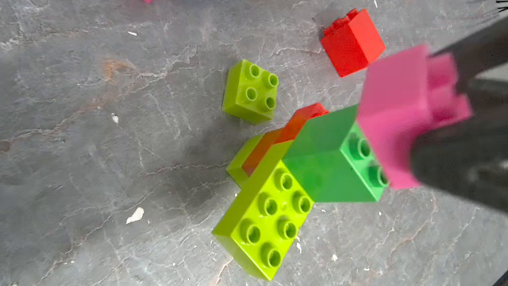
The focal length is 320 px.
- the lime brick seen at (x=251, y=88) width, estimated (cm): 3.5
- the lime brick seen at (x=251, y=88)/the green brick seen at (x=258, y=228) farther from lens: lime brick
